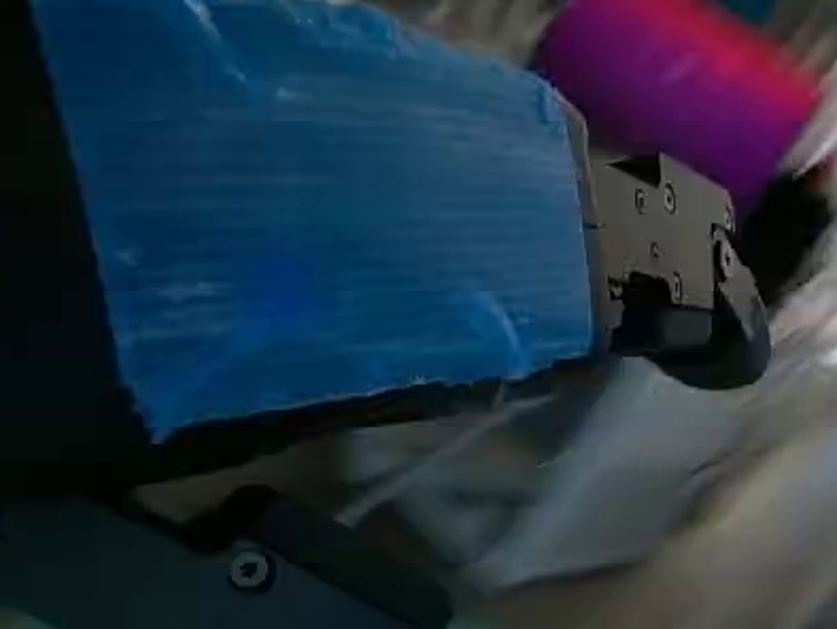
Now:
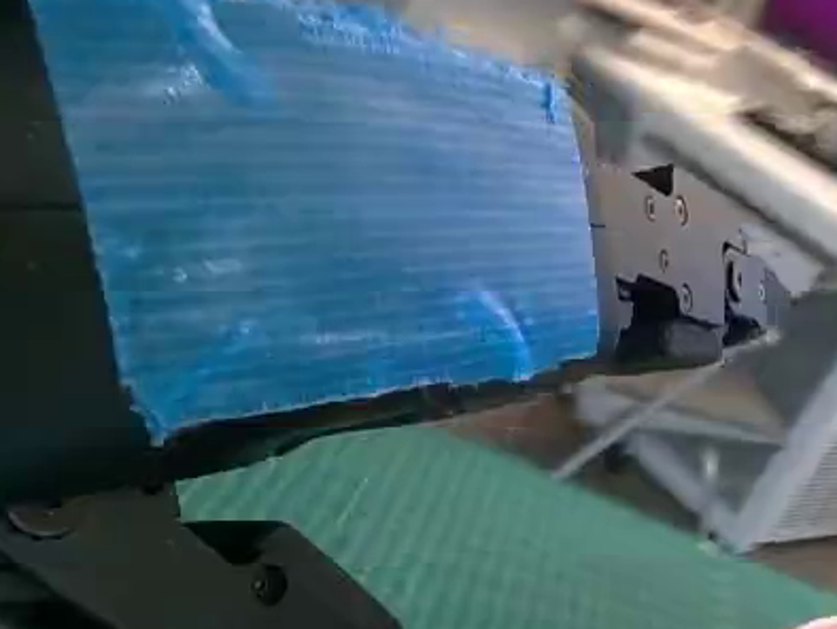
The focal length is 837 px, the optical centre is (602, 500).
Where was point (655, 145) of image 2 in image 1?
hidden
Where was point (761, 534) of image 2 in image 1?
[519, 572]
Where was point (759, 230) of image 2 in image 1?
hidden
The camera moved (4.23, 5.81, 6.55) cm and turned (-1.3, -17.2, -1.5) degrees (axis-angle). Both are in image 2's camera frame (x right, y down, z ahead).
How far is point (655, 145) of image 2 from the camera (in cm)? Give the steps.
Same point in image 1: hidden, so can't triangulate
Depth by eye: about 139.5 cm
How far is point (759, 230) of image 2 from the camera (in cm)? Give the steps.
Same point in image 1: hidden, so can't triangulate
Depth by eye: about 132.4 cm
